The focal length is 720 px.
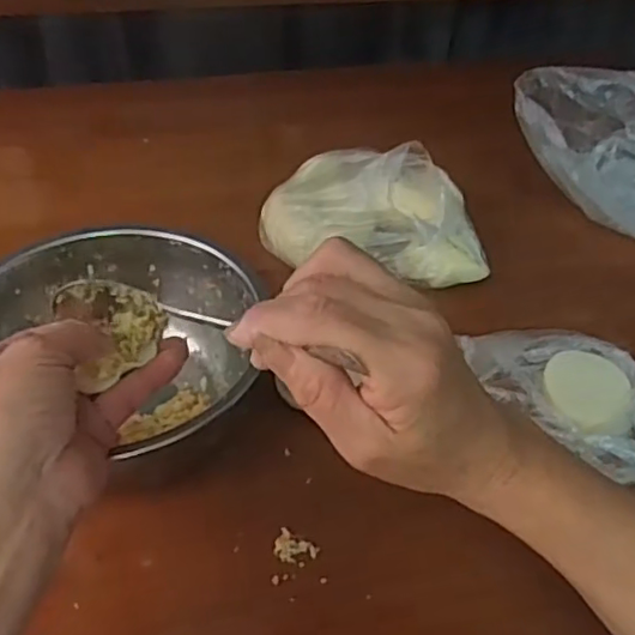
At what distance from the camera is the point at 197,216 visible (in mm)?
1100

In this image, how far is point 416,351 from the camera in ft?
0.861

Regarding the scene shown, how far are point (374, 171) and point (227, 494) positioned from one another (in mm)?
273

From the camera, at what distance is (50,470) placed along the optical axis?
0.962 ft

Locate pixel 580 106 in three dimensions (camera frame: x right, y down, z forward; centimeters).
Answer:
(22.6, -18.1, 59.7)

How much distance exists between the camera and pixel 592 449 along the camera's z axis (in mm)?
452

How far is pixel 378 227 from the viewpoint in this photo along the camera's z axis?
0.574 m

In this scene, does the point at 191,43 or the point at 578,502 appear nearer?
the point at 578,502

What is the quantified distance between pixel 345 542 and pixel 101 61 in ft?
2.299

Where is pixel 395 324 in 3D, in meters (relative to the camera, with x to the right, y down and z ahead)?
(0.030, 0.003, 0.272)

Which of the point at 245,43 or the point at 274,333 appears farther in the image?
the point at 245,43

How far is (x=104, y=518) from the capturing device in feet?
1.374

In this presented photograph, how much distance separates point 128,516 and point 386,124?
0.792 meters

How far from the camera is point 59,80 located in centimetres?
89.3

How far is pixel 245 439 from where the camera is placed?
44.0 cm

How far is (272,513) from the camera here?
1.403 ft

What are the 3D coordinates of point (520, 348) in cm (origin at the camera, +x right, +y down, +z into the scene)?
(15.1, 2.3, 52.2)

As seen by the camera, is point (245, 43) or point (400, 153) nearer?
point (400, 153)

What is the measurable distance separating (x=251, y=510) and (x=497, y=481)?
7.06 inches

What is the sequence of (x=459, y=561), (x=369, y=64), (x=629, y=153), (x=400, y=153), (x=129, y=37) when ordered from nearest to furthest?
(x=459, y=561) → (x=400, y=153) → (x=629, y=153) → (x=129, y=37) → (x=369, y=64)

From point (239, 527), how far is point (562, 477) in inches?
7.90

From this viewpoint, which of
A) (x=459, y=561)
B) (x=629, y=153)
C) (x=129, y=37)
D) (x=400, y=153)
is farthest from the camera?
(x=129, y=37)

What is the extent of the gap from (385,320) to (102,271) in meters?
0.298
